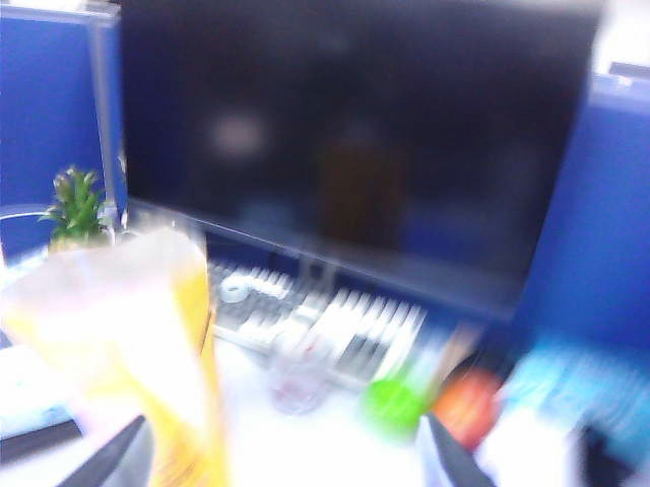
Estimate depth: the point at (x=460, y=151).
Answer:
52.1 centimeters
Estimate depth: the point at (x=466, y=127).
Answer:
50.9 centimeters
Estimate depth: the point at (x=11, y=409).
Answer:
48.9 centimeters
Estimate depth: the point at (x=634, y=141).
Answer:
55.8 centimeters
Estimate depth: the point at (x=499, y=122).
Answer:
49.4 centimeters
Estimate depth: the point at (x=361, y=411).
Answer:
61.8 centimeters
